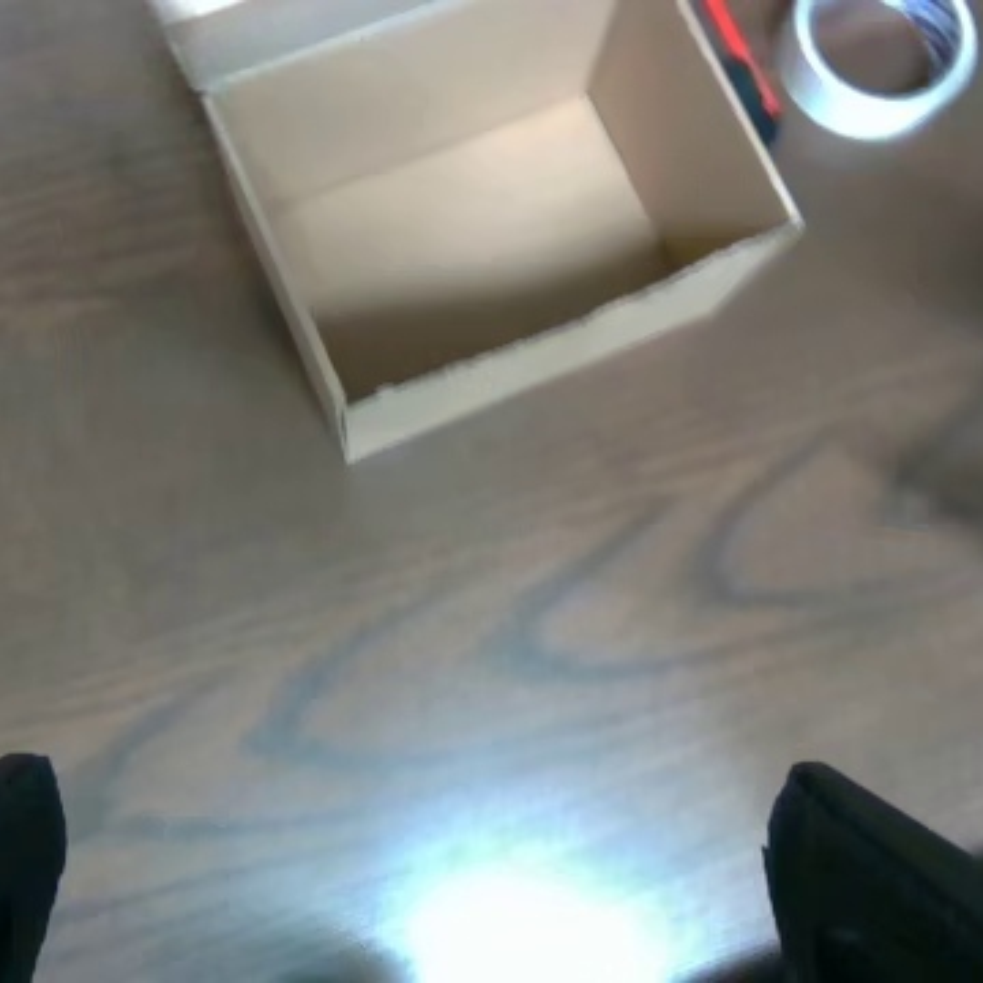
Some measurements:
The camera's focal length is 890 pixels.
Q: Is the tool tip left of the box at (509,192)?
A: yes
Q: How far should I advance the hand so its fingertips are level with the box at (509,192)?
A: around 0.39 m
